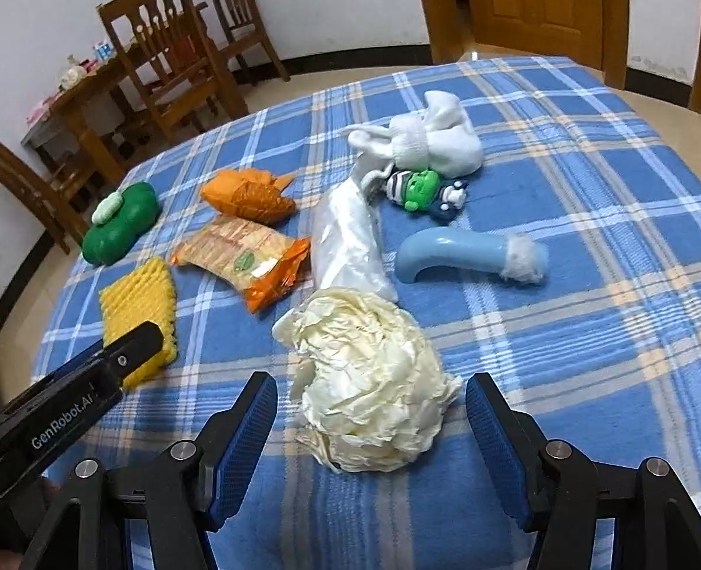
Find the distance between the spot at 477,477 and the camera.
Approx. 110 millimeters.
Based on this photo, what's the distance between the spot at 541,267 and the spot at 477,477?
Approx. 88 millimeters.
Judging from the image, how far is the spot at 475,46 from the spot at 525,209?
Approx. 2077 millimeters.
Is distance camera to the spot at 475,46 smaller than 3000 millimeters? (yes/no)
Yes.
